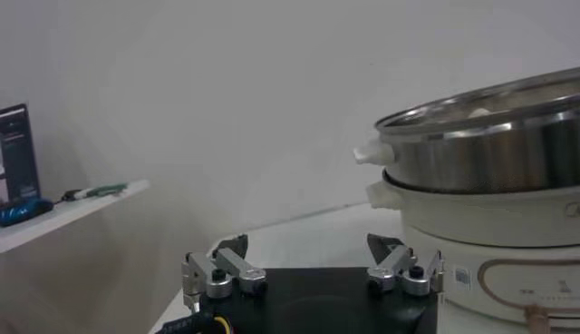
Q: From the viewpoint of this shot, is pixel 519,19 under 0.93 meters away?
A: Yes.
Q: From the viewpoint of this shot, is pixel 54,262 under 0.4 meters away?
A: No.
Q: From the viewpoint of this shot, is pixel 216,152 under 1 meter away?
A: Yes.
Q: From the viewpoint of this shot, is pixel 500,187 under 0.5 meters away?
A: Yes.
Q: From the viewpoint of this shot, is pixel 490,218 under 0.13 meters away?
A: No.
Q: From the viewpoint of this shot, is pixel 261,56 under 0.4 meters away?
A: No.
